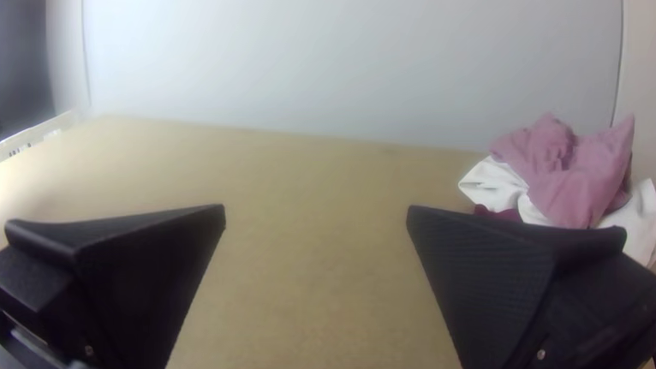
### Tell me: pixel column 159, row 108 or pixel column 249, row 260, which is nearer the camera?
1) pixel column 249, row 260
2) pixel column 159, row 108
1

### Let me know how far beyond pixel column 167, row 190 pixel column 528, row 60 sits along the viewing direction.
1) 610 millimetres
2) 339 millimetres
3) 104 millimetres
4) 188 millimetres
3

### distance from camera to pixel column 79, row 36?
1) 3037 millimetres
2) 1592 millimetres
3) 438 millimetres
4) 835 millimetres
4

### What's the camera depth reading for pixel column 526, row 330?
1) 49 millimetres
2) 77 millimetres
1

### What's the distance from my viewpoint to pixel column 406, row 44?
1) 1033 millimetres
2) 549 millimetres
2

### How much distance lies between pixel column 249, row 260 and pixel column 406, row 44, point to point?
1) 110 millimetres
2) 238 millimetres
3) 514 millimetres
4) 51 millimetres
3

